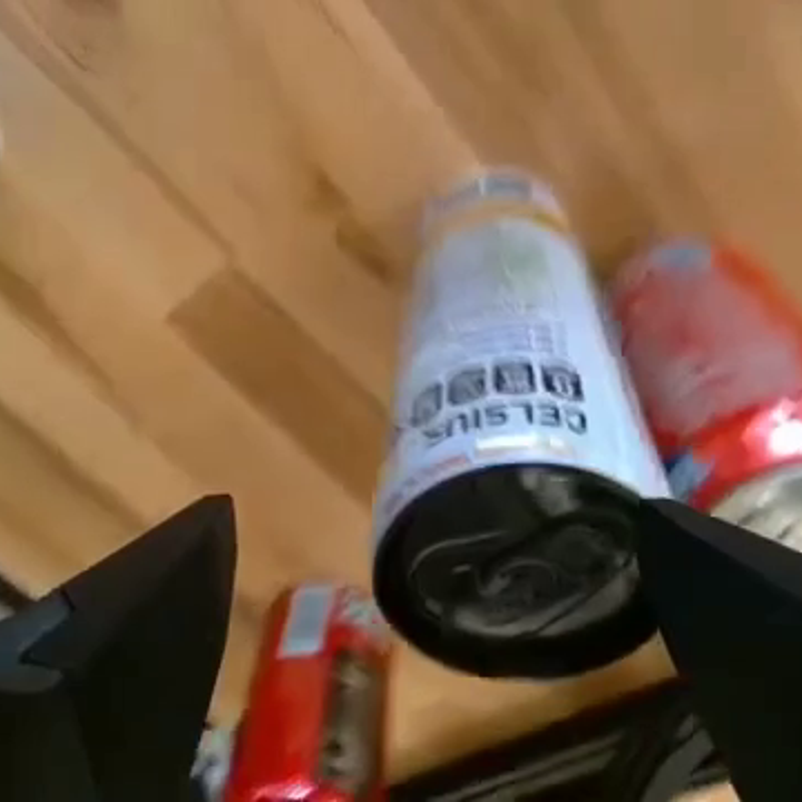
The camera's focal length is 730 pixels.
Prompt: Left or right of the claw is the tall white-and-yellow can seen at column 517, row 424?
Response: right

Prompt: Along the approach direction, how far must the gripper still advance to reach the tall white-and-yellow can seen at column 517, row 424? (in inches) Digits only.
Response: 0.8

